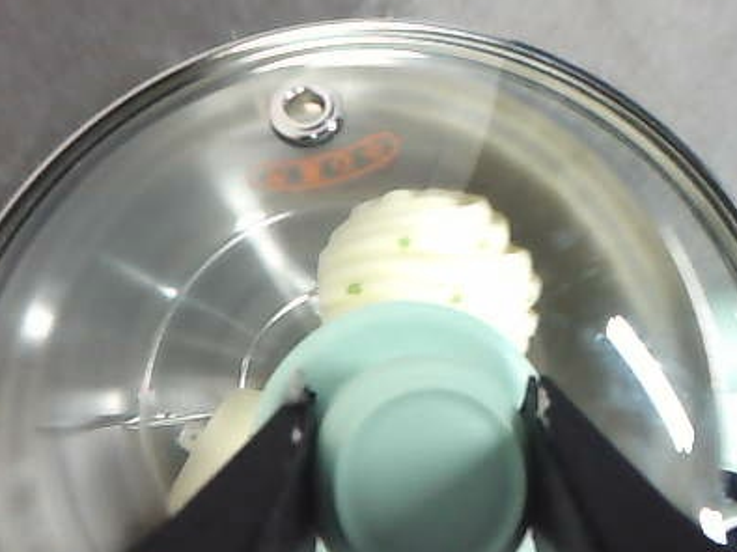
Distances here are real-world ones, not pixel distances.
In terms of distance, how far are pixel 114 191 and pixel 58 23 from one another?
17.4cm

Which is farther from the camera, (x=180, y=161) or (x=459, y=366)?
(x=180, y=161)

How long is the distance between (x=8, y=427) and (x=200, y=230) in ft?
0.181

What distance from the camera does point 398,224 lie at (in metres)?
0.153

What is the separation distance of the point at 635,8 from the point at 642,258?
0.200m

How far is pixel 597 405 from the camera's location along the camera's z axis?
183 mm

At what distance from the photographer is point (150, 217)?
184mm

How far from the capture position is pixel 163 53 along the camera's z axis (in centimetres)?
32.2

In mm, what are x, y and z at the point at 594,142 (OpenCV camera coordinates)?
(49, -29, 179)

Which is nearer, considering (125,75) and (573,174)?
(573,174)

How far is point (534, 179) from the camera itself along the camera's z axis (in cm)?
18.4

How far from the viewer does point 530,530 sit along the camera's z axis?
11.3 cm

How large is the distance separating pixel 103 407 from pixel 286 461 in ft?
0.322

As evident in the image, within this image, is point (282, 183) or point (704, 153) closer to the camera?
point (282, 183)

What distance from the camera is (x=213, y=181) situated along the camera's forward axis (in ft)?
0.619

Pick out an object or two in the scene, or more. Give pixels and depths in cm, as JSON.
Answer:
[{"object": "plain roll", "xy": [217, 441], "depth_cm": 20.2}]

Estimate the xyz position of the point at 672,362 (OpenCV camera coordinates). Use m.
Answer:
(0.065, 0.019, 0.181)

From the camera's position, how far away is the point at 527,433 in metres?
0.111
